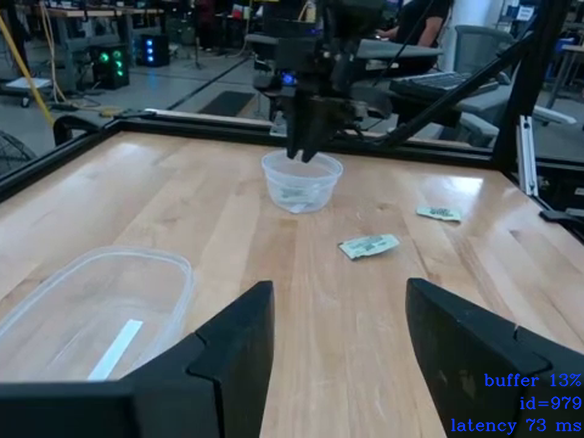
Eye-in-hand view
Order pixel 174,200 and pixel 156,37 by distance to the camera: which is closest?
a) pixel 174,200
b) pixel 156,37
a)
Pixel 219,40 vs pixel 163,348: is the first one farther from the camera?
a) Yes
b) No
a)
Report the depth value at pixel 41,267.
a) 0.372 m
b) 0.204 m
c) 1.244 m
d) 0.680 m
a)
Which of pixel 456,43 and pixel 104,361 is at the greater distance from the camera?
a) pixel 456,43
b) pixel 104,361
a)
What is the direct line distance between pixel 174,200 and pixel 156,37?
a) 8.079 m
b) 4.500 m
b)
